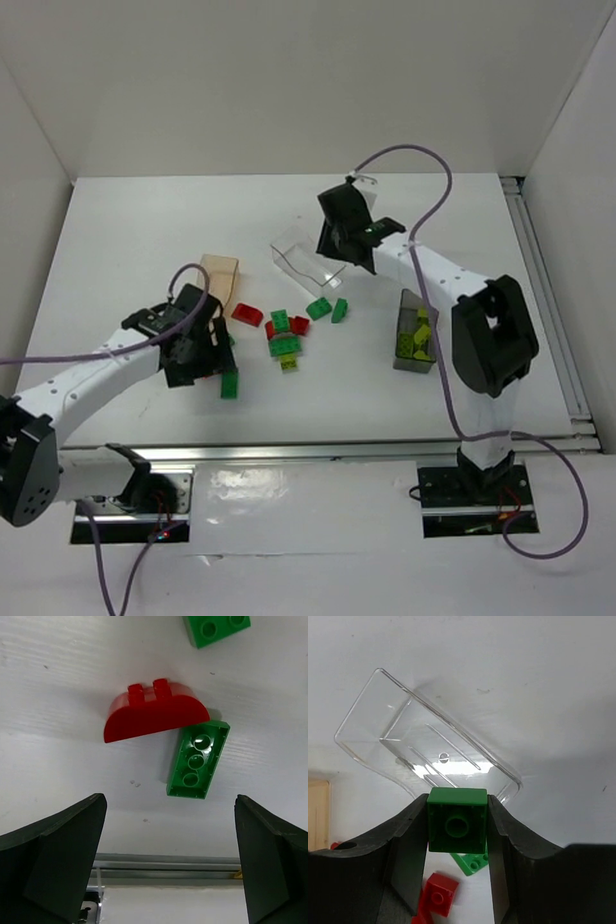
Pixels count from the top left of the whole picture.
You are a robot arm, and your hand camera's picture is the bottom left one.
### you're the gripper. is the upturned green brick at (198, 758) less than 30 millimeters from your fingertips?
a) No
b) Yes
a

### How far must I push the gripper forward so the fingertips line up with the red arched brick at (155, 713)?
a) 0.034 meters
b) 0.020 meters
a

